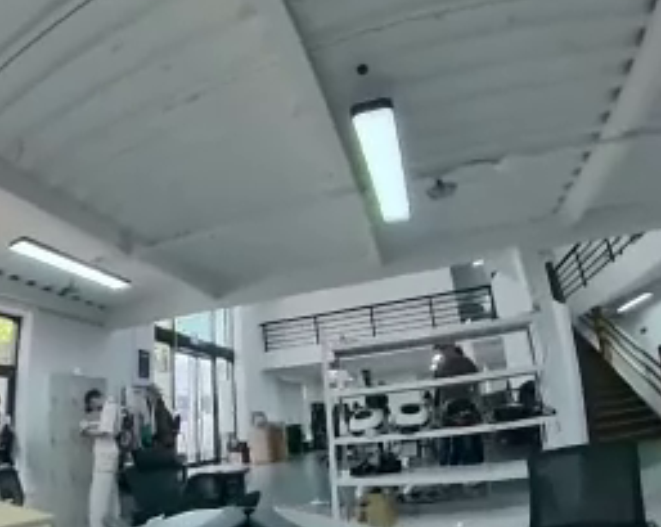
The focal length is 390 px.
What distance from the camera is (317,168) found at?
2.751 m

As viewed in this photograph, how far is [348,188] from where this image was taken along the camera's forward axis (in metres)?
2.718

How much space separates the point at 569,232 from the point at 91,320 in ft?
19.064

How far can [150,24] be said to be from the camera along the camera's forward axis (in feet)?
4.907

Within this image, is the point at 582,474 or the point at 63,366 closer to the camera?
the point at 582,474

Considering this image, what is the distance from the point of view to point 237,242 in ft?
11.876

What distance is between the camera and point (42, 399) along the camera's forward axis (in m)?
3.231

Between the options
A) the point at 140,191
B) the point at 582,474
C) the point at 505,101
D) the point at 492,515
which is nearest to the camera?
the point at 582,474

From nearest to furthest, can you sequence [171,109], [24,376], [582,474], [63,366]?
[582,474], [171,109], [24,376], [63,366]

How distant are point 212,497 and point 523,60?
2.715 metres

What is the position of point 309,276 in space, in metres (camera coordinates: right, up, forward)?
(-0.227, -0.142, 4.401)

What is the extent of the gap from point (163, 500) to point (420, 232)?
11.312 ft

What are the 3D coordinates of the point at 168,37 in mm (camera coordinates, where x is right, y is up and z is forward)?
(-692, 1067, 1585)

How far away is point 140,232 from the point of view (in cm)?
315.3

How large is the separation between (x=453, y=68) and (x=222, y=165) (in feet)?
5.010

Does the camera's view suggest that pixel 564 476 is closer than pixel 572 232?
Yes

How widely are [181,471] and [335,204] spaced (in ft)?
8.548

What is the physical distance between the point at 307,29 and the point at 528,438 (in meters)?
7.023

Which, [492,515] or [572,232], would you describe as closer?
[492,515]

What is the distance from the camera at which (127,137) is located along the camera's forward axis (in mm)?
2102

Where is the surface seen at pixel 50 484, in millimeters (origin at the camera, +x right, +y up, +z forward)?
(-2838, -2258, 2905)

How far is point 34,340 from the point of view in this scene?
12.056ft

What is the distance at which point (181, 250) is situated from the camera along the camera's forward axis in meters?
3.598
